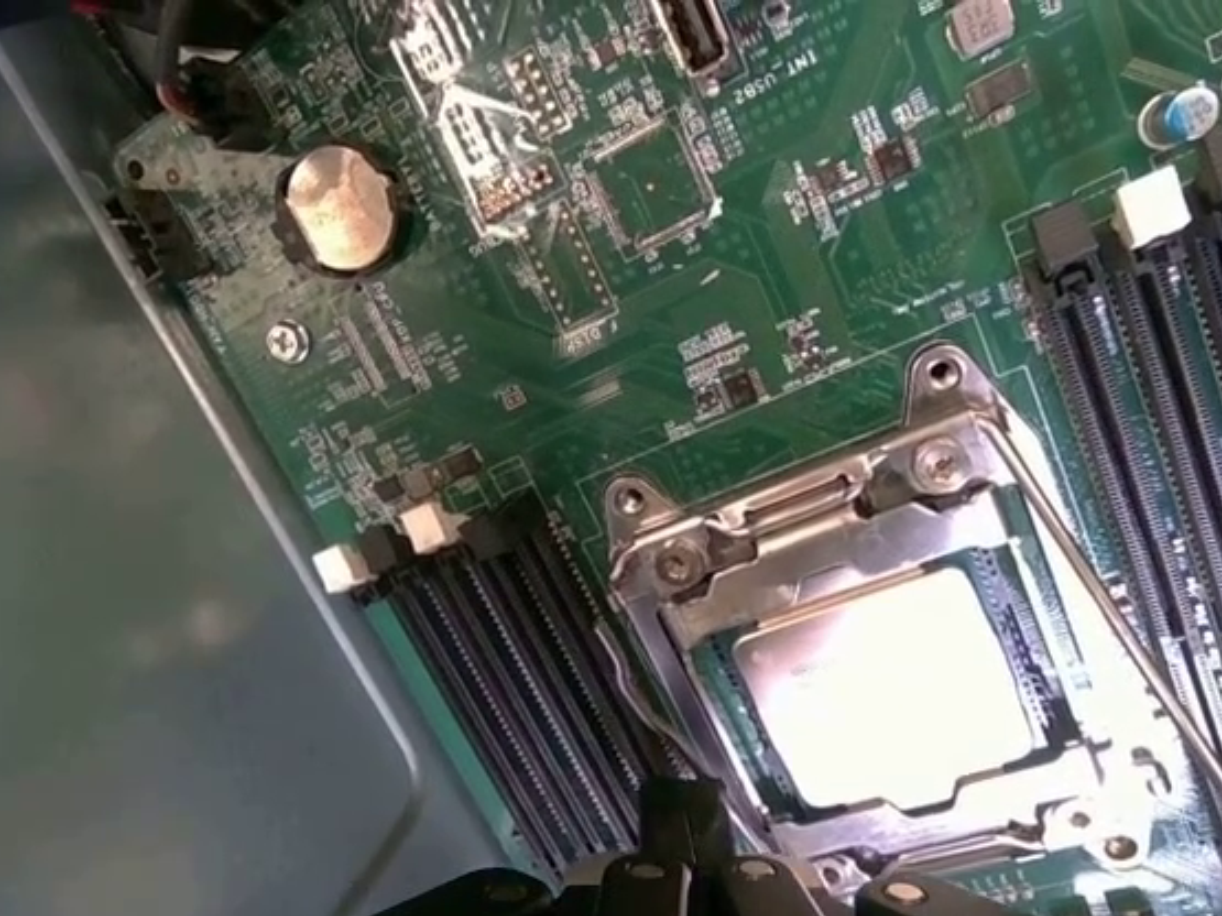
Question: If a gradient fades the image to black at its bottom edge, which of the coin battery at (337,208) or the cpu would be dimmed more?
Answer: the cpu

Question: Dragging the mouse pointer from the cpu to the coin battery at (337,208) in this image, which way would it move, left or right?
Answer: left

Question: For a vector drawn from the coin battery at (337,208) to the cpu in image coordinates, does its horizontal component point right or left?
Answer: right

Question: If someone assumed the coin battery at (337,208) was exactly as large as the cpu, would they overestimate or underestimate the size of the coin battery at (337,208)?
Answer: overestimate

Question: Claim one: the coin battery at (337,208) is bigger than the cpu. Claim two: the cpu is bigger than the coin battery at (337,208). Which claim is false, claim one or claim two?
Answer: claim one

